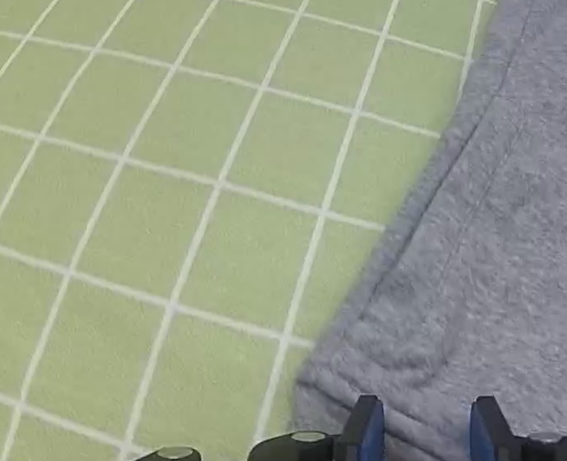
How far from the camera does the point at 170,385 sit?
18.0 centimetres

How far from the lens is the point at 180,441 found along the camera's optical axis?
6.77 inches

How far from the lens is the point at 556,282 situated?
19.3cm

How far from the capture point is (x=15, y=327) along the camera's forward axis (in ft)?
0.614

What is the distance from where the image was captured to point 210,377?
0.182 metres

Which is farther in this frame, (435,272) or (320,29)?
(320,29)

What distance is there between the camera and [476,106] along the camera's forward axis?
0.760ft

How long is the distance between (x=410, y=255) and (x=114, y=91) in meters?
0.131

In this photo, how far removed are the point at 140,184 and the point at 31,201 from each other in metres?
0.042

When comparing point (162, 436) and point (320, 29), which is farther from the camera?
point (320, 29)

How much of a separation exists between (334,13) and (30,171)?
0.142 meters

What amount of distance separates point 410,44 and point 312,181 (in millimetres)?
83

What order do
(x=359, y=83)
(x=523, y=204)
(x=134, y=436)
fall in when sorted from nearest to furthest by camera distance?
1. (x=134, y=436)
2. (x=523, y=204)
3. (x=359, y=83)

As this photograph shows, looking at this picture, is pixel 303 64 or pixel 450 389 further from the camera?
pixel 303 64

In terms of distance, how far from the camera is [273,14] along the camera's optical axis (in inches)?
10.04

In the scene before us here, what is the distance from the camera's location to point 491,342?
0.599 feet

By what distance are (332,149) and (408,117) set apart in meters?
0.034

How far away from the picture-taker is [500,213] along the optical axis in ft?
0.676

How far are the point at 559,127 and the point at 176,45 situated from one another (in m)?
0.159

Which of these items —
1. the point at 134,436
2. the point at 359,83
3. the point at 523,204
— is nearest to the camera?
the point at 134,436

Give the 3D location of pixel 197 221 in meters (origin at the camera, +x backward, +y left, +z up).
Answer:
(-0.207, 0.029, 0.003)

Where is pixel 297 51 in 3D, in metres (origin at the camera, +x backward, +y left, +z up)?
(-0.245, -0.004, 0.073)

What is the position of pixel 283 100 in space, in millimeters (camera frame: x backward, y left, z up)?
(-232, 1, 49)
